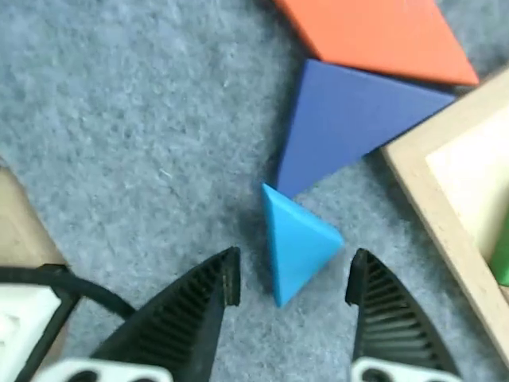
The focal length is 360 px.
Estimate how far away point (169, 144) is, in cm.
12.0
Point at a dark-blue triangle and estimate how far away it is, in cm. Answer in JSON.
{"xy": [345, 119], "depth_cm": 11.0}
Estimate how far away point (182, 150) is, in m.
0.120
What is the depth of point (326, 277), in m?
0.129
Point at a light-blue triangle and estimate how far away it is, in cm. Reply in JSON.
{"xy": [298, 242], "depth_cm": 11.4}
